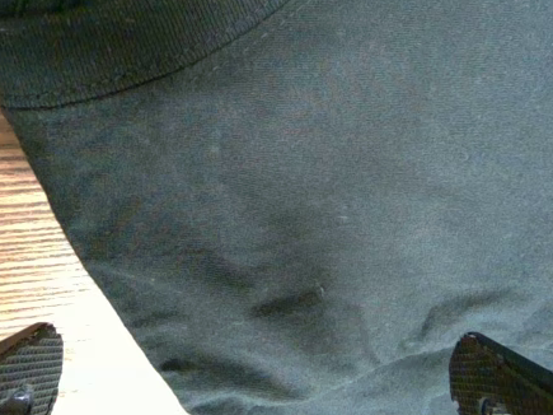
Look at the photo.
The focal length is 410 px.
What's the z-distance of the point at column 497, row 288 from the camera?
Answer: 17.9 centimeters
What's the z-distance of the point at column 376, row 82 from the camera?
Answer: 12.7 centimeters
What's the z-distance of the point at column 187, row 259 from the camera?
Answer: 13.8 centimeters
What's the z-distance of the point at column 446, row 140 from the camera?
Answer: 14.2 centimeters
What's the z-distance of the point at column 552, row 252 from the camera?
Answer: 17.5 centimeters
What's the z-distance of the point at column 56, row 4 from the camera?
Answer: 9.9 centimeters
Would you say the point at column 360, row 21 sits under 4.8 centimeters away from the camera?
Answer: No
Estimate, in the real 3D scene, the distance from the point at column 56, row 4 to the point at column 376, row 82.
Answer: 9.1 centimeters
